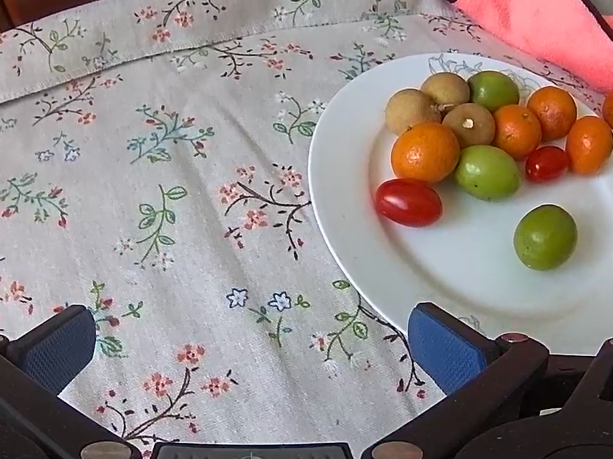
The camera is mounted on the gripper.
Operator: Which way should the gripper drift, left or right, to bump into the floral cloth near [113, 157]?
Robot: left
Operator: If only the right half of the picture were blacked out, would the white plate near [458, 263] be mostly blacked out too?
Robot: yes
